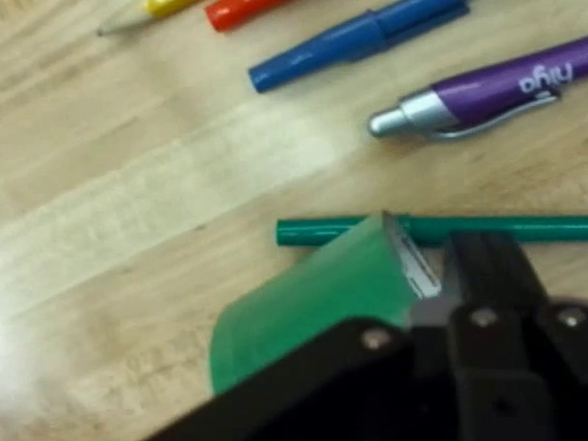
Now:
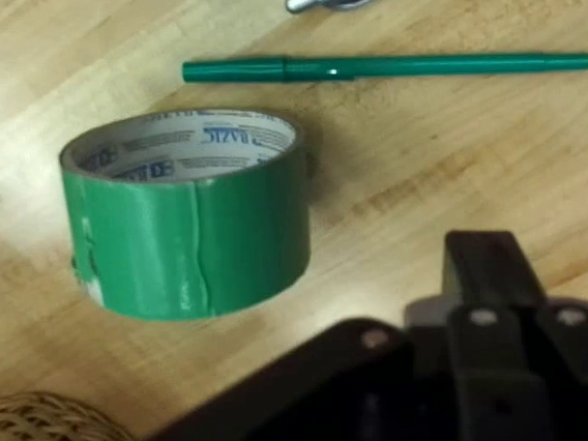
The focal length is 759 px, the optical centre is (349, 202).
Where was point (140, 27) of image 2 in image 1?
[172, 135]
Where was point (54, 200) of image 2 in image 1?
[14, 354]
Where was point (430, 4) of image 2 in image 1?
[547, 146]
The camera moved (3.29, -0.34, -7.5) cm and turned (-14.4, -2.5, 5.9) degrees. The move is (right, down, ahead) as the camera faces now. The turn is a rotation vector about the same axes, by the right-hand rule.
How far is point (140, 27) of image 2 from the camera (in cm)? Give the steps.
Match in image 1: (172, 135)
Lens distortion: small
Corrected for the turn = (172, 135) rotated by (14.4, 2.5, -5.9) degrees = (182, -46)
Parallax in y = -46 - 27 = -73 px
Pixels from centre = -46 - 202 = -248 px
Depth = (focal length * move down - pixels from centre * move ahead) / parallax = (759 * (-0.34) - (-248) * (-7.5)) / (-73) = (-258.06 - 1860) / (-73) = -2118.06 / (-73) = 29.0 cm
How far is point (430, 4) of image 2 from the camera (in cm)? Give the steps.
Match in image 1: (547, 146)
Lens distortion: small
Corrected for the turn = (547, 146) rotated by (14.4, 2.5, -5.9) degrees = (578, -79)
Parallax in x = 578 - 430 = 148 px
Pixels from centre = 578 - 349 = 229 px
Depth = (focal length * move right - pixels from centre * move ahead) / parallax = (759 * 3.29 - 229 * (-7.5)) / 148 = (2497.11 - (-1717.5)) / 148 = 4214.61 / 148 = 28.5 cm
